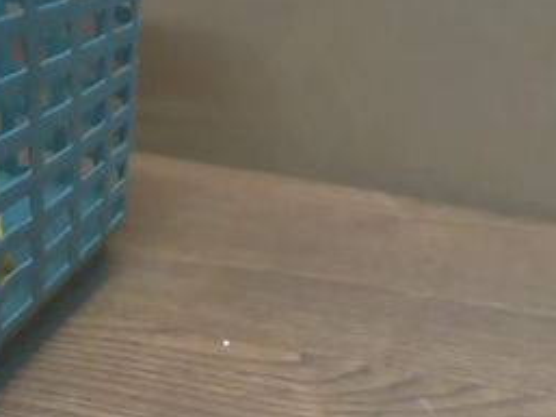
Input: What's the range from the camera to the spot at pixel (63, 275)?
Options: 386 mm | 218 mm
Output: 386 mm
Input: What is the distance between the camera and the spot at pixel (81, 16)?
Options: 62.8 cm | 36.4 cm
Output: 36.4 cm
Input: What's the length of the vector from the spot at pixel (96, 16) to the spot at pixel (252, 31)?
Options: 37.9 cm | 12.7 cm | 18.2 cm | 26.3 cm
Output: 26.3 cm
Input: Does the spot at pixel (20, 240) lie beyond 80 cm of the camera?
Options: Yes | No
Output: No
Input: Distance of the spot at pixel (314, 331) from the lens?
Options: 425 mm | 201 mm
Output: 425 mm
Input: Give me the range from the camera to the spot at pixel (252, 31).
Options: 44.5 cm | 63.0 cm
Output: 63.0 cm
